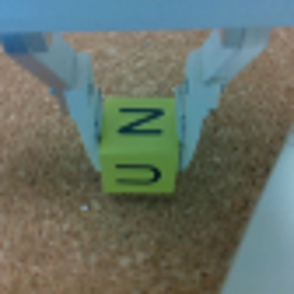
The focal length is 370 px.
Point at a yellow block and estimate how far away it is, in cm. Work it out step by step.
Position in the image: (138, 145)
Opposite edges: (138, 99), (138, 190)
Apparent size = 190 - 99 = 91 px
Physical size ≈ 4.7 cm
Depth = focal length · physical size / apparent size = 370 · 4.7 / 91 = 19.1 cm
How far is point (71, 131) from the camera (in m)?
0.225
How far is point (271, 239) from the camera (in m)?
0.191
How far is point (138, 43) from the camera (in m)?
0.261
